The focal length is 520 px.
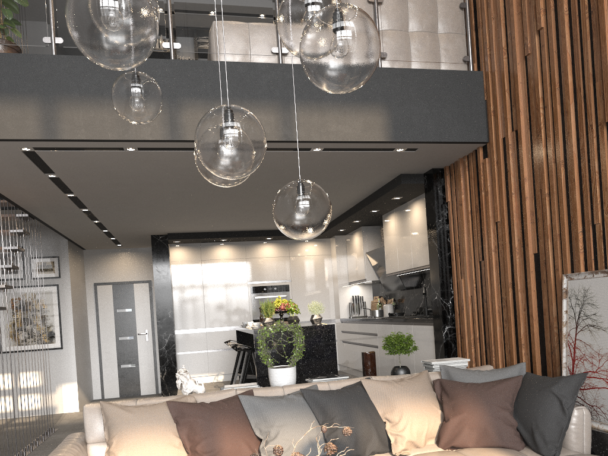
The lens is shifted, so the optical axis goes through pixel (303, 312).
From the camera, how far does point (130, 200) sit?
5694mm

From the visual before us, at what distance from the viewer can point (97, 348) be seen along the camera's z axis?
30.1ft

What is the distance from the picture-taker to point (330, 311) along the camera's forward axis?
354 inches

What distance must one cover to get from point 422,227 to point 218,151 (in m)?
4.59

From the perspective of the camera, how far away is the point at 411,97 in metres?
4.26

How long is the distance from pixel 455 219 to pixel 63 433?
5230mm

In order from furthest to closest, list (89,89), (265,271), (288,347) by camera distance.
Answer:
(265,271) > (288,347) > (89,89)

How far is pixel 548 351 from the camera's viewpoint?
383 centimetres

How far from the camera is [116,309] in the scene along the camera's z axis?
924 cm

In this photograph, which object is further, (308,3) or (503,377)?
(503,377)

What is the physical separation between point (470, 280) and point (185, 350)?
5.11 metres

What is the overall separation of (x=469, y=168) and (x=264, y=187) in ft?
6.78

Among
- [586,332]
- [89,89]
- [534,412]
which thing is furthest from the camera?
[89,89]

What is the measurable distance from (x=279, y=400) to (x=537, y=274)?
2186 millimetres

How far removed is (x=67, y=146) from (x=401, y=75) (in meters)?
2.67

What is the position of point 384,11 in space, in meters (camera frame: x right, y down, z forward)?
(0.67, -2.49, 4.30)

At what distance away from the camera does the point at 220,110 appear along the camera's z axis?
1644 millimetres

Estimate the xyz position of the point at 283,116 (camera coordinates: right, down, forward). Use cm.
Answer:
(-16, -152, 403)

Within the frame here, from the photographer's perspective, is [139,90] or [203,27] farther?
[203,27]

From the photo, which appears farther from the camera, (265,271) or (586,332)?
(265,271)

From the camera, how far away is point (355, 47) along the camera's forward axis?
143cm

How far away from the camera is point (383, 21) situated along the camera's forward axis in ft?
14.1

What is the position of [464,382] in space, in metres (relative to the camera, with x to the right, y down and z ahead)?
(1.11, 0.49, 3.61)
